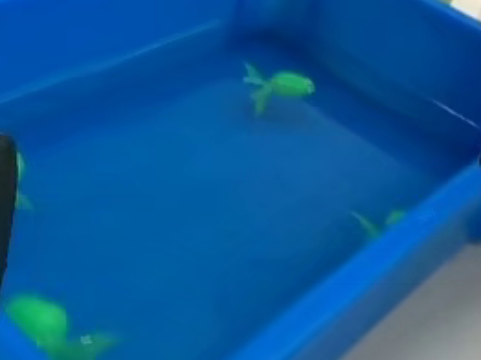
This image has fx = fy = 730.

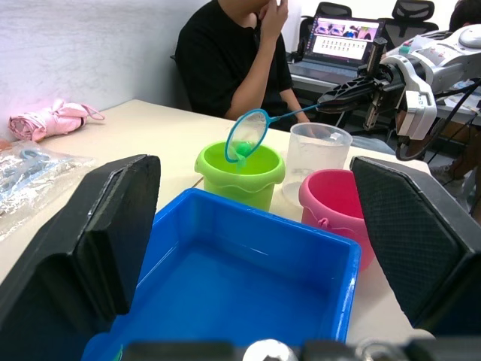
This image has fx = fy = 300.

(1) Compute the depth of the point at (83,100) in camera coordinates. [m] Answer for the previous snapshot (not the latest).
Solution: 0.342 m
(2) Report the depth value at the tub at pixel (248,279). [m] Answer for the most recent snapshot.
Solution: 0.328 m
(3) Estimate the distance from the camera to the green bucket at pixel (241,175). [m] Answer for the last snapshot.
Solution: 0.352 m
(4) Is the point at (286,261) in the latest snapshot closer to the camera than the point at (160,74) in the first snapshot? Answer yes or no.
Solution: yes
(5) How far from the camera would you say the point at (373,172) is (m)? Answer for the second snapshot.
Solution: 0.087 m
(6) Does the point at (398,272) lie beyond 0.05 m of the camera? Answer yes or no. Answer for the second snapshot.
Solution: yes
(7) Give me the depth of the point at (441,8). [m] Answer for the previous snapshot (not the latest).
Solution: 0.372 m
